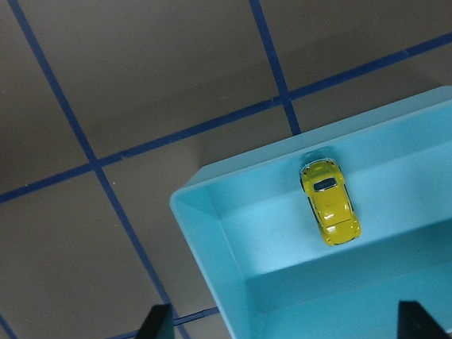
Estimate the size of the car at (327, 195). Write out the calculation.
True size ≈ 10.4 cm
Opposite edges: (314, 161), (346, 241)
Size in the image = √((346 - 314)² + (241 - 161)²) = 86 px
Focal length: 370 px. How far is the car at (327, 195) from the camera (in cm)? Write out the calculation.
Distance = focal length · true size / size in the image = 370 · 10.4 / 86 = 44.7 cm
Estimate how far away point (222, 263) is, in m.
0.425
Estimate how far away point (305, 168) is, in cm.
42.4
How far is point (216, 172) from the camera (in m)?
0.366
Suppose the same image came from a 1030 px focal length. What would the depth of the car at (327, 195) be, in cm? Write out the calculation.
Distance = focal length · true size / size in the image = 1030 · 10.4 / 86 = 124.6 cm
